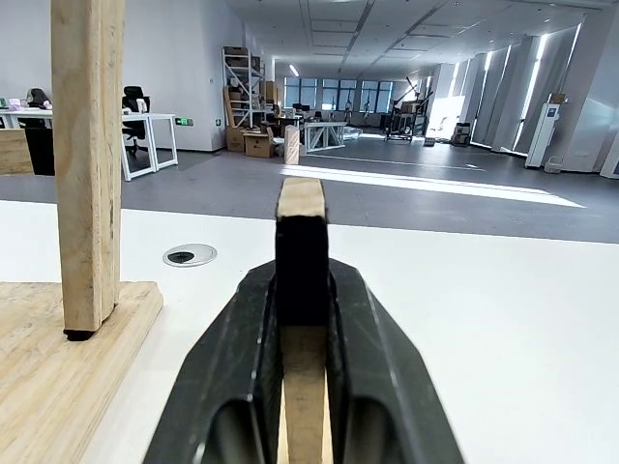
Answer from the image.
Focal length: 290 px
how far apart the short wooden bar seen at x=301, y=208 and the spot at x=191, y=313
Answer in a sentence.
The distance is about 190 millimeters.

How far off is the spot at x=101, y=63 from whoever took this picture? Tell me briefly.
135 millimeters from the camera.

Between the short wooden bar seen at x=301, y=208 and the spot at x=191, y=313, which is at greater depth? Answer in a sentence.
The spot at x=191, y=313 is further.

Need the closer of the spot at x=208, y=337 and the spot at x=103, y=395 to the camera. Answer in a sentence.
The spot at x=208, y=337 is closer to the camera.

